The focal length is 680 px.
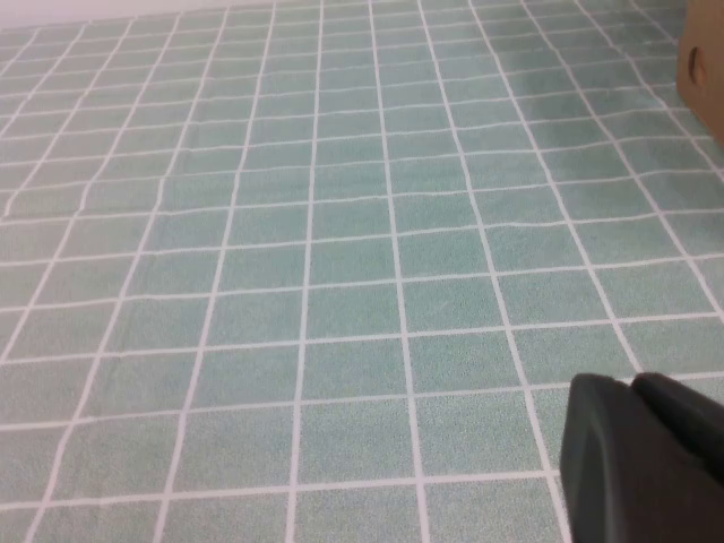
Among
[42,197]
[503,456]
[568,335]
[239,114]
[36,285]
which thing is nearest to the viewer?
[503,456]

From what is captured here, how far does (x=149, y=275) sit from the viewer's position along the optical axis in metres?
0.37

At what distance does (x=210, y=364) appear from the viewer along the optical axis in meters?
0.31

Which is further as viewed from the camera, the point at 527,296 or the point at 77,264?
the point at 77,264

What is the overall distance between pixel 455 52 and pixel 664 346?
350mm

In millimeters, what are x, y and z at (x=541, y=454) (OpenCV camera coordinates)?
(69, 65, 259)

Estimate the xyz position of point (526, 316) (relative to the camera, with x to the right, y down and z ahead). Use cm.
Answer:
(7.8, 1.6, 31.7)

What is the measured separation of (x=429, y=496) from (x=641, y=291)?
14.8 centimetres

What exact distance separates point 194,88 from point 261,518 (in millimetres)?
405

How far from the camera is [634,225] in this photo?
0.36 meters

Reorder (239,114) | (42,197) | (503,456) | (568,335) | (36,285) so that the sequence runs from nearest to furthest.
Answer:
(503,456) → (568,335) → (36,285) → (42,197) → (239,114)

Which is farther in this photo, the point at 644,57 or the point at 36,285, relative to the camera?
the point at 644,57

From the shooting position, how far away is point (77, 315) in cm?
34.9

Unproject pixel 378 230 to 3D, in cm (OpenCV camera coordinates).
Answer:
(1.1, -2.9, 38.1)

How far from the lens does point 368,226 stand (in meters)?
0.38

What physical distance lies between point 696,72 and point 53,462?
1.402ft

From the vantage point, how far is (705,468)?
3.19 inches

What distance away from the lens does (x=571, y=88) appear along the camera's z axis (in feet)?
1.61

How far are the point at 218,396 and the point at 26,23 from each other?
0.61 m

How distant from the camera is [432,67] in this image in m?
0.55

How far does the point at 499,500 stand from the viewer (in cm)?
24.5

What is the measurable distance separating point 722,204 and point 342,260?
0.20m

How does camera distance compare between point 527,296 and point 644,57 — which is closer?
point 527,296
